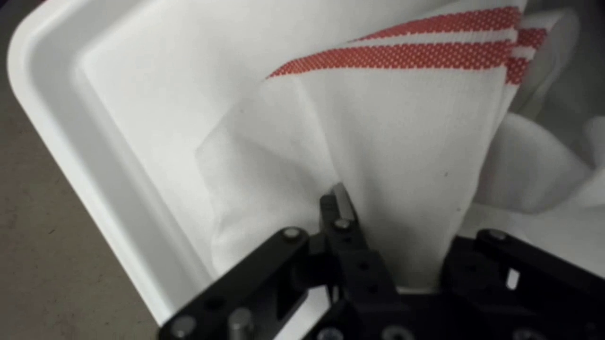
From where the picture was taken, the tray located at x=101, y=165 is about 7.5 in away.
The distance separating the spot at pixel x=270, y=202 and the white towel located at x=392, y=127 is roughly 2.6 in.
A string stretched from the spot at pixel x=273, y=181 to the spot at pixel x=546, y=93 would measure 5.2 in.
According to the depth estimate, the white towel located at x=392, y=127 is 5.4 in from the camera.
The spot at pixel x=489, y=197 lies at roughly 6.9 in from the camera.
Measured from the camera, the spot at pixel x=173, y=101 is 7.9 in away.
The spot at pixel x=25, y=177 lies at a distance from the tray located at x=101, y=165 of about 46.7 in.
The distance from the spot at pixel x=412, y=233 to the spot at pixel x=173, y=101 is 5.9 in.
